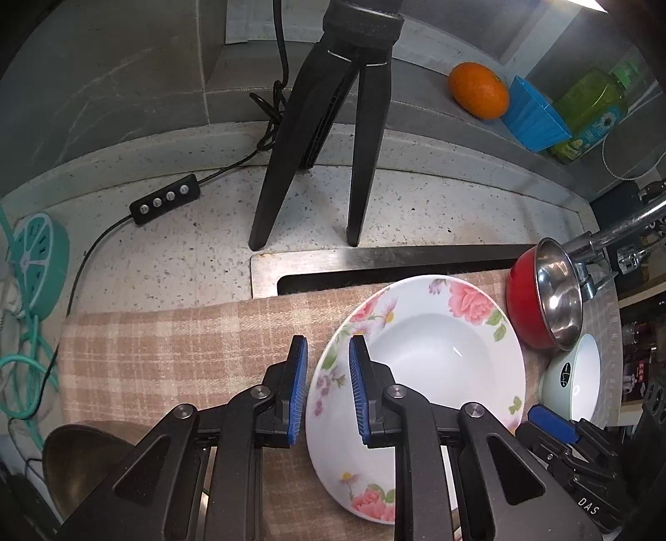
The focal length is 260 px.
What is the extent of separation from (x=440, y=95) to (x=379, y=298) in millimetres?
241

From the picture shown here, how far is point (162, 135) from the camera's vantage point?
6.57 inches

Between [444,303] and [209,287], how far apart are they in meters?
0.18

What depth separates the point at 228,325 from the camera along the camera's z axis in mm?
155

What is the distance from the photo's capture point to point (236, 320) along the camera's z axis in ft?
0.52

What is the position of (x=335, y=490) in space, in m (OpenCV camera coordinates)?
(0.004, 0.120, 0.106)

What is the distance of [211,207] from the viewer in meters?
0.21

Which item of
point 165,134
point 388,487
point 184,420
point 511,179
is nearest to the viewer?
point 184,420

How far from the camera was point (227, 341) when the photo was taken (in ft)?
0.50

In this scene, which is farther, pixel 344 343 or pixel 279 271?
pixel 279 271

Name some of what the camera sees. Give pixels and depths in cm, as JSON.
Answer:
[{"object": "floral plate", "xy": [421, 366], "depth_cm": 16.7}]

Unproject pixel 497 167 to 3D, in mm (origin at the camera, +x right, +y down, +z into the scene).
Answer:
(224, -145, 264)

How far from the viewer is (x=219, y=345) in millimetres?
150

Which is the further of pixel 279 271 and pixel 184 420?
pixel 279 271

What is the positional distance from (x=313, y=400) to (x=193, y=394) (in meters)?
0.08

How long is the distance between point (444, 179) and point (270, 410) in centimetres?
31.5

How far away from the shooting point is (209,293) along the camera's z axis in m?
0.19

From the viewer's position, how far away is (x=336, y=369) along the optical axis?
137mm
